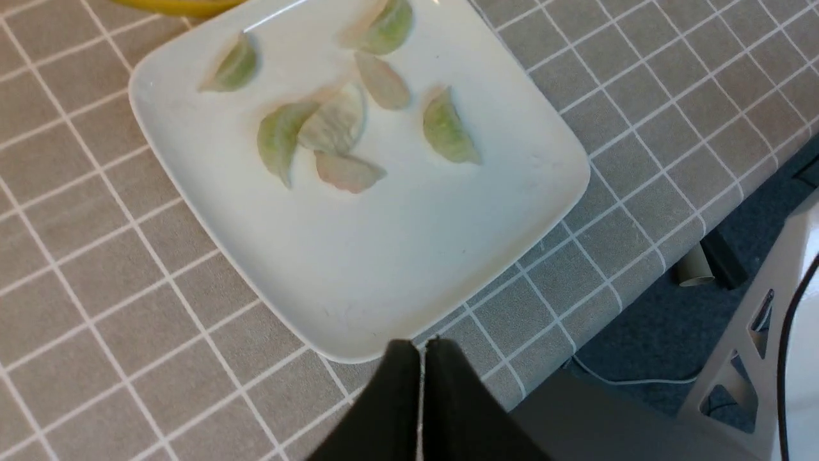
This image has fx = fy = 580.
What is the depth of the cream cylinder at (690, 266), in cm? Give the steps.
True size: about 7.7 cm
Endpoints: (676, 273), (707, 260)
Apparent size = sqrt((707 - 676)^2 + (273 - 260)^2) = 34 px
Distance from the camera = focal length * true size / apparent size = 580 * 7.7 / 34 = 131.4 cm
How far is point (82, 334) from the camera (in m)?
0.32
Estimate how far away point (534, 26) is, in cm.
44.9
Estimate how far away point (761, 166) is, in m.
0.47
